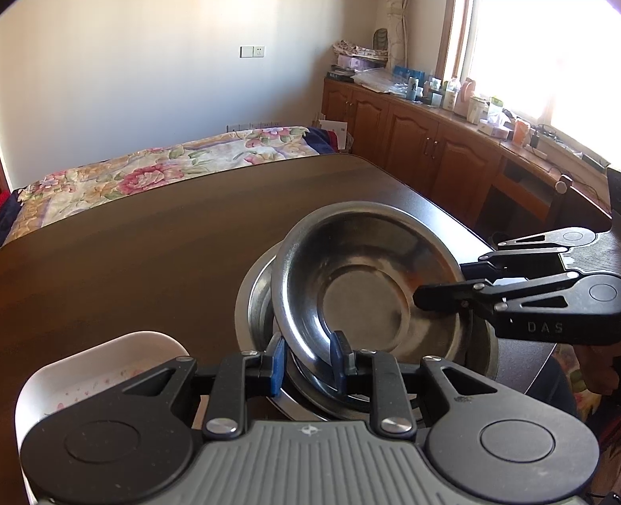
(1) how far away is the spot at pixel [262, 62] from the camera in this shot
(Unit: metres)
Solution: 1.79
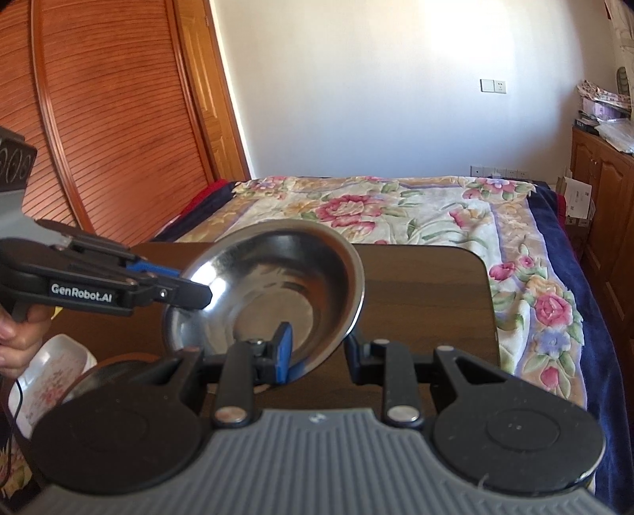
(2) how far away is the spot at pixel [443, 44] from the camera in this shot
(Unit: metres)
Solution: 1.36
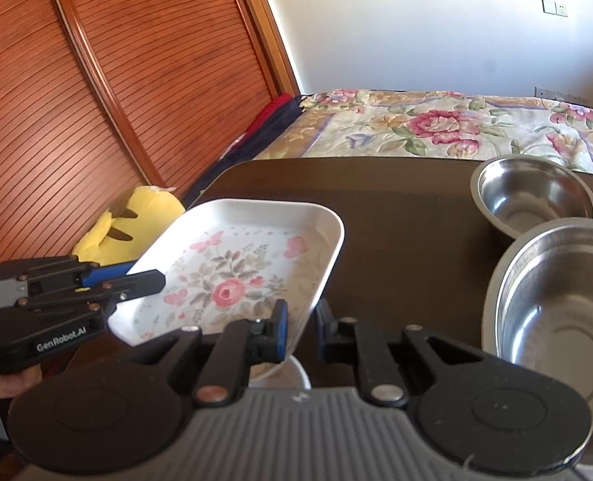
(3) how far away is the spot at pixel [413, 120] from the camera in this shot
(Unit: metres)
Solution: 0.99
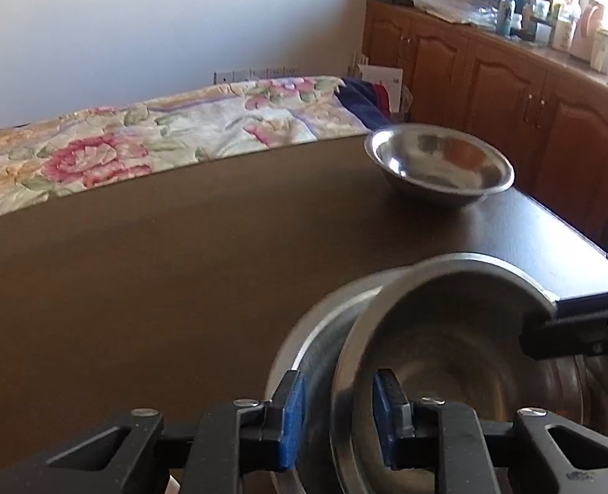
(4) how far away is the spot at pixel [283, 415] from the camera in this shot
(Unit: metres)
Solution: 0.11
